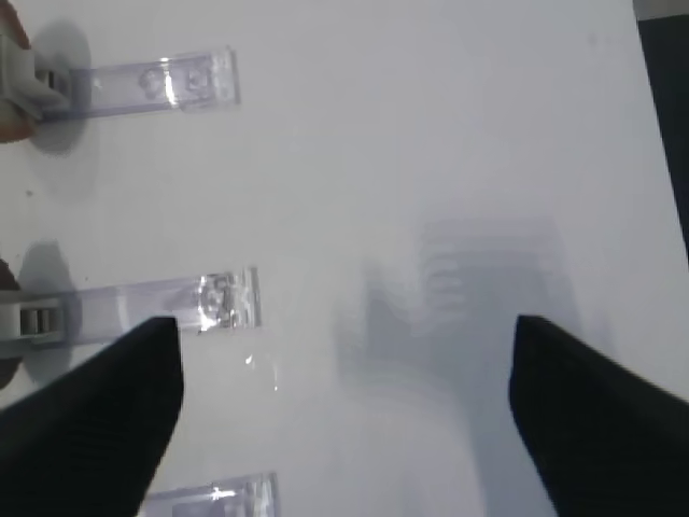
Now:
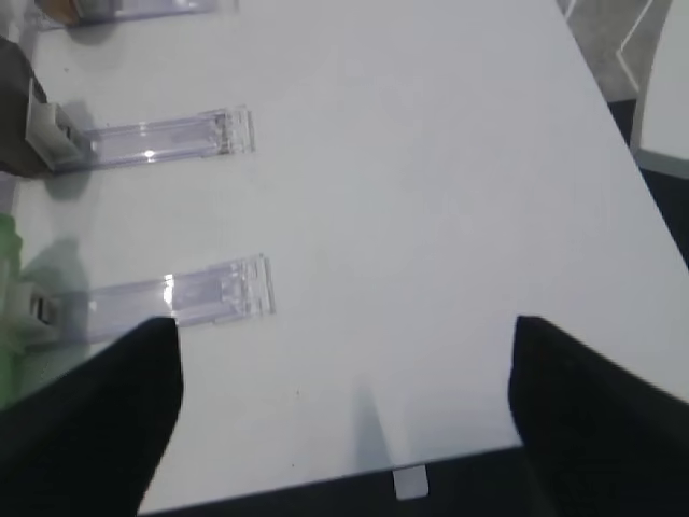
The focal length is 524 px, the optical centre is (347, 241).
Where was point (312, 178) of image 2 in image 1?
[329, 369]
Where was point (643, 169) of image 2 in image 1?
out of view
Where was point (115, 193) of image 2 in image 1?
hidden
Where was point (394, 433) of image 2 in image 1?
out of view
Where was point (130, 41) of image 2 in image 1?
[103, 148]
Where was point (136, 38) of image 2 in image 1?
[109, 142]
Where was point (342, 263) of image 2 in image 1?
[360, 488]
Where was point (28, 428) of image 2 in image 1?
on the gripper
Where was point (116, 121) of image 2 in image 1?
[95, 275]
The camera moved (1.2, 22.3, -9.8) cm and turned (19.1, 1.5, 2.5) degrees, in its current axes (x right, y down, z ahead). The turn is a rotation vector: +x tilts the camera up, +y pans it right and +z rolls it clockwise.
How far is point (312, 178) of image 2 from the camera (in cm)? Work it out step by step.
In image 1: (329, 369)
Lens distortion: small
Without the rotation = (329, 369) rotated by (-19.1, -1.5, -2.5) degrees = (322, 580)
Parallax in y = 580 - 178 = 402 px
Pixels from centre = 580 - 241 = 339 px
Depth = (focal length · move down - pixels from centre · move ahead) / parallax = (524 · 22.3 - 339 · (-9.8)) / 402 = (11685.2 - (-3322.2)) / 402 = 15007.4 / 402 = 37.3 cm
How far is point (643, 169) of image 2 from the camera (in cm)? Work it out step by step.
In image 1: out of view, so can't triangulate
Depth ≈ 50.3 cm
